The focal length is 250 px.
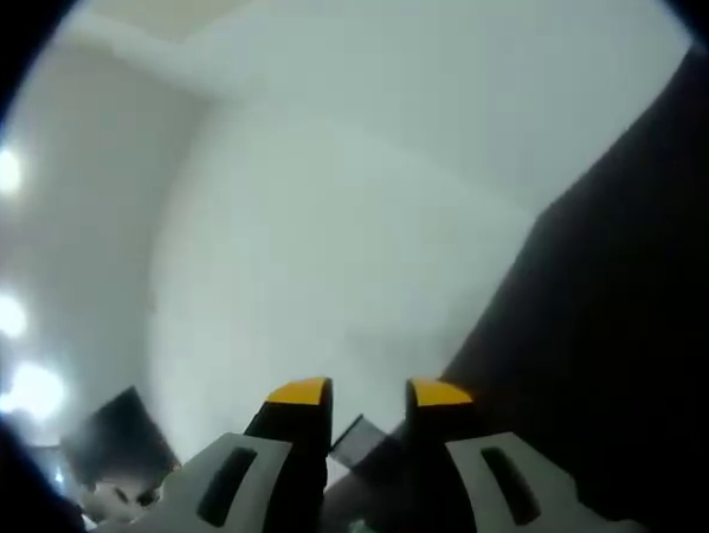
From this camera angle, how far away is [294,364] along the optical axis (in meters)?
0.74

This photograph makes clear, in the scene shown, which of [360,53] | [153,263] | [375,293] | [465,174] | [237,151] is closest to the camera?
[360,53]

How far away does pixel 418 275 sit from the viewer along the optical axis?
59.7 centimetres

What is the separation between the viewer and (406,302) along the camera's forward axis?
610mm

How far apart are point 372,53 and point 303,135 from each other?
52.3 centimetres

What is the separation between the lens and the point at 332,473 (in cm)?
71.5

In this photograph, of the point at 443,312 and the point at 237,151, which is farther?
the point at 237,151

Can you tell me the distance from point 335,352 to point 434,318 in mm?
297

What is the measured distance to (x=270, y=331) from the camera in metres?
0.78

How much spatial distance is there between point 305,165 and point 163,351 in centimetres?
135.9

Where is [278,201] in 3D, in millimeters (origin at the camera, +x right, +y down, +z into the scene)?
(-246, -208, 766)

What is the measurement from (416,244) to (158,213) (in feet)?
4.49

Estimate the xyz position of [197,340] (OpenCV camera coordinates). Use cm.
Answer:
(-72.6, 33.9, 95.0)

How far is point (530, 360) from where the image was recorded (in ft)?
0.49

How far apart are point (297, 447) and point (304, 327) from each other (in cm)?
68.8

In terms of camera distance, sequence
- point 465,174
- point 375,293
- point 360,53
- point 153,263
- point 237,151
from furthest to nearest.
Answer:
point 153,263 → point 237,151 → point 375,293 → point 465,174 → point 360,53

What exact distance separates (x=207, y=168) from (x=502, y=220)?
117.3 centimetres

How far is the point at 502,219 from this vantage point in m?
0.51

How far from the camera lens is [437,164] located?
0.55 m

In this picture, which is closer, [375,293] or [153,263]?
[375,293]

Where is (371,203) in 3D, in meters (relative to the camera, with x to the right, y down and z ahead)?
(0.043, -0.167, 0.644)

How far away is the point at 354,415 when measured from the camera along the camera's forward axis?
670mm
